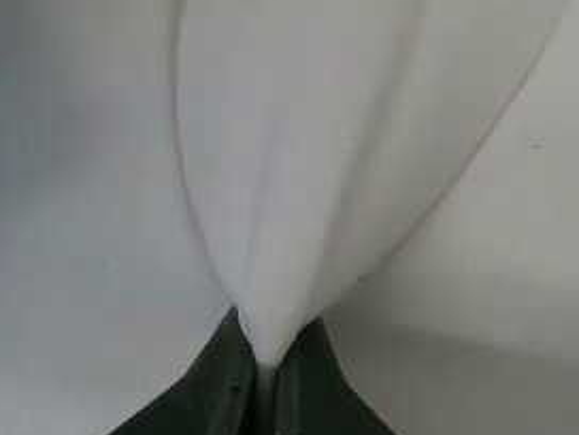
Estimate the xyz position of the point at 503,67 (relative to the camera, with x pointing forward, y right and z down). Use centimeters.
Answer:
(17.3, 4.4, -3.1)

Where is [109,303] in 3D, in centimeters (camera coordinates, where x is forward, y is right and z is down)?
(17.7, -3.8, 1.8)

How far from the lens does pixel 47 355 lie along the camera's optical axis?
0.584 ft

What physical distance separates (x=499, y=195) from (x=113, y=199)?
83 mm

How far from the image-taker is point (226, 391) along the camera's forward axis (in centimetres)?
10.1

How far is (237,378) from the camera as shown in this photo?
0.106m

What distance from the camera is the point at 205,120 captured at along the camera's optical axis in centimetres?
18.3

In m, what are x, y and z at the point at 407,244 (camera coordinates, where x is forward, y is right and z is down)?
(0.169, 0.024, 0.005)

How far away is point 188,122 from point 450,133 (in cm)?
5.7

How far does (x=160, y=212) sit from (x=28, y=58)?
0.056 metres

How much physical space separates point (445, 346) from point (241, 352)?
5.8 centimetres

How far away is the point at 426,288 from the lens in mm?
164

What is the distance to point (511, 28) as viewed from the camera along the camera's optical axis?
17.4 centimetres

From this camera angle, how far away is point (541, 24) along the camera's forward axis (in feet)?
0.574

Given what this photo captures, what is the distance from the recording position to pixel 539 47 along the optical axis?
6.87 inches

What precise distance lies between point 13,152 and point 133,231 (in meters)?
0.039

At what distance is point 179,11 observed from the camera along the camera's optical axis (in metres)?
0.194

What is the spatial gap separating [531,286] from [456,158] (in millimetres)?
30
